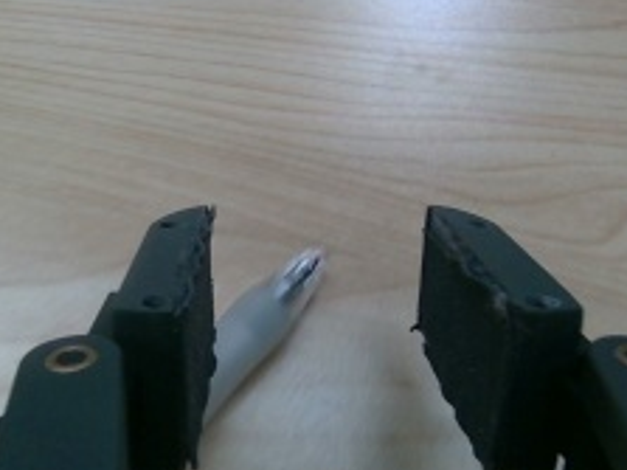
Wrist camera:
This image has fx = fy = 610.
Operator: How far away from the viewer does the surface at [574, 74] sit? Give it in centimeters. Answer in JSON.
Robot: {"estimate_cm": 16.9}
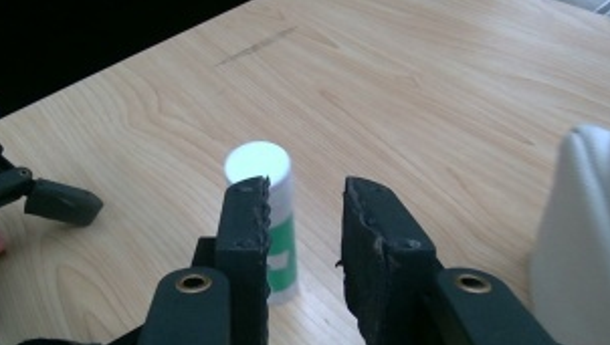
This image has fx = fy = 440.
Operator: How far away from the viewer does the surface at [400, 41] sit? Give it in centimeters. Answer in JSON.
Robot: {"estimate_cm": 39.2}
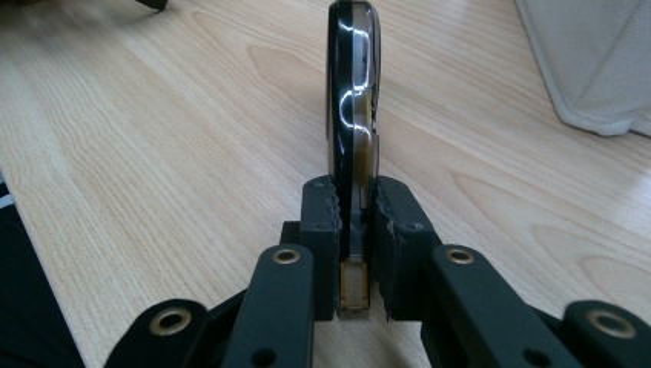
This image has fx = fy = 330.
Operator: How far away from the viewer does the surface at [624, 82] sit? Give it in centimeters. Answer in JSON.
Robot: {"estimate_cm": 10.7}
